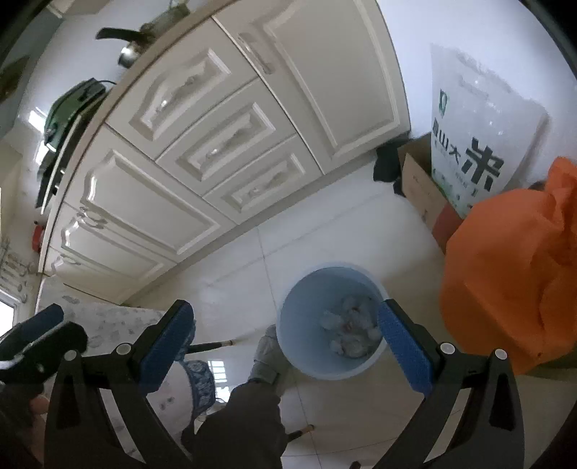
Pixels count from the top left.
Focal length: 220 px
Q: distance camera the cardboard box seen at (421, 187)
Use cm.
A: 52.1 centimeters.
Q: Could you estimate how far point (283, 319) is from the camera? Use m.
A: 0.462 meters.
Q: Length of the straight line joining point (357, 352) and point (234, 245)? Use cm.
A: 67.8 centimeters.
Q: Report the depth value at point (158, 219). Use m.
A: 0.759 meters.
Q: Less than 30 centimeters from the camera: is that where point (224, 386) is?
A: Nope.
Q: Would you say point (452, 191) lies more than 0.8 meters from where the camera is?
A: Nope.
